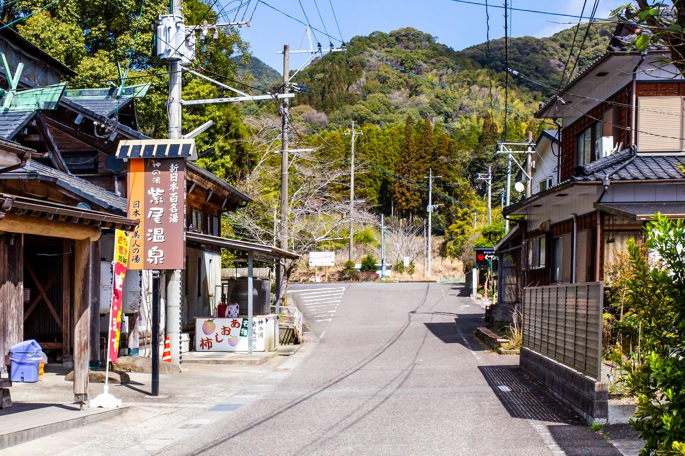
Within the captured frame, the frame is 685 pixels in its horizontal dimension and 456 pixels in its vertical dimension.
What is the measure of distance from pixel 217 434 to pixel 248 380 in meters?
6.58

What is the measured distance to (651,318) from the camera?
5.01 m

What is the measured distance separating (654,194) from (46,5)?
818 inches

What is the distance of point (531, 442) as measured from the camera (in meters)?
10.1

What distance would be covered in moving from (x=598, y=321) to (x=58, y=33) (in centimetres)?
2300

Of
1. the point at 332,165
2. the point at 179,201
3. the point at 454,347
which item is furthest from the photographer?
the point at 332,165

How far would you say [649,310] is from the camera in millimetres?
5025

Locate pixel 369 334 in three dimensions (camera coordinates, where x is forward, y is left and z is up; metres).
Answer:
(28.83, -1.00, -3.92)

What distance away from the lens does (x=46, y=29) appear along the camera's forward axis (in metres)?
27.6

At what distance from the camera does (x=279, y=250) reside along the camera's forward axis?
24.2 meters

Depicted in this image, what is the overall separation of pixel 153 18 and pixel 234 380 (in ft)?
57.6

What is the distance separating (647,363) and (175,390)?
12.3 m

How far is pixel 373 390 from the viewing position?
606 inches

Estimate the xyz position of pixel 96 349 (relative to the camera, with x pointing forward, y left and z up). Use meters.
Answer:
(18.25, 5.84, -2.88)

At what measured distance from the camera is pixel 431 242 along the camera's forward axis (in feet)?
241

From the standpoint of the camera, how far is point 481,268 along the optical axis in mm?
47276

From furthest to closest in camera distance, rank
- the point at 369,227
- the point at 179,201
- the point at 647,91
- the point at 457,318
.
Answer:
the point at 369,227 → the point at 457,318 → the point at 647,91 → the point at 179,201

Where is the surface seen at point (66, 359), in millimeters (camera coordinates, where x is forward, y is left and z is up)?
(18050, 6479, -3089)

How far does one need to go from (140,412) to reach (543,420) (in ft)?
21.4

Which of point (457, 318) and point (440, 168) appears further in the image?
point (440, 168)

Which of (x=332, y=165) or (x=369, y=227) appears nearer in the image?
(x=332, y=165)

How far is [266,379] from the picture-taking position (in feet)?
58.3

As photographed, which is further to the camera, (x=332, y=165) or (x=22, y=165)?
(x=332, y=165)
